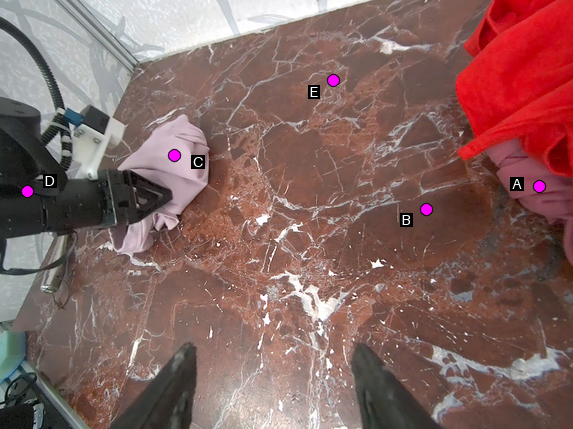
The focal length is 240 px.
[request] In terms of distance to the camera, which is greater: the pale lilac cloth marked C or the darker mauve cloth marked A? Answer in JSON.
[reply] {"answer": "pale lilac cloth"}
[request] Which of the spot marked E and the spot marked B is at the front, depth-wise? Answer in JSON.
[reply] {"answer": "spot marked B"}
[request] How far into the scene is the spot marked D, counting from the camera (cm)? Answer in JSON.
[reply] {"answer_cm": 22.3}
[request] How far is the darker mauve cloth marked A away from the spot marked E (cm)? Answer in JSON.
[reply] {"answer_cm": 27.5}
